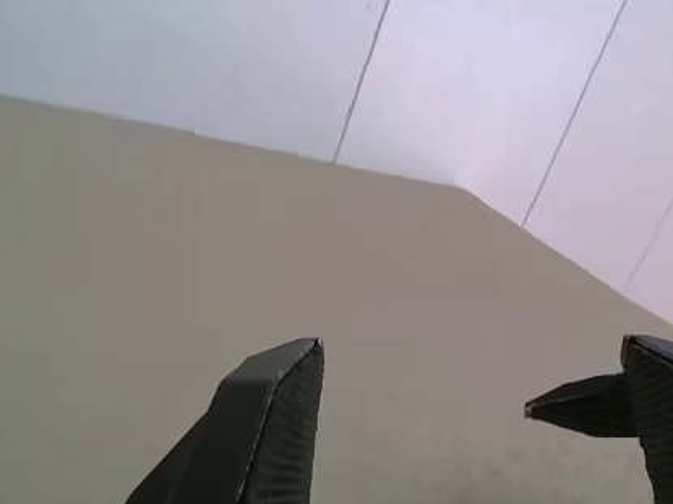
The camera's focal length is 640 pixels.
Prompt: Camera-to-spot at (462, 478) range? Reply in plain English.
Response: Measured from the camera, the spot at (462, 478) is 0.300 m away.

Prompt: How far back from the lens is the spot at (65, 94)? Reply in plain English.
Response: As far as I can tell, the spot at (65, 94) is 0.658 m from the camera.

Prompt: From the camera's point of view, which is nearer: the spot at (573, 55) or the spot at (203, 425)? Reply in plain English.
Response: Looking at the spot at (573, 55) and the spot at (203, 425), what sits nearer the lens is the spot at (203, 425).

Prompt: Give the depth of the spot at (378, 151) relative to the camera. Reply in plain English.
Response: The camera sees the spot at (378, 151) at a depth of 0.861 m.

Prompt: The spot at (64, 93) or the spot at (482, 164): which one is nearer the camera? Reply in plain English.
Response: In this photo, of the spot at (64, 93) and the spot at (482, 164), the one closer to the camera is the spot at (64, 93).

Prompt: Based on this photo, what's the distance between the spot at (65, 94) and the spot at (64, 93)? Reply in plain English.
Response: The vector from the spot at (65, 94) to the spot at (64, 93) has a length of 0.002 m.

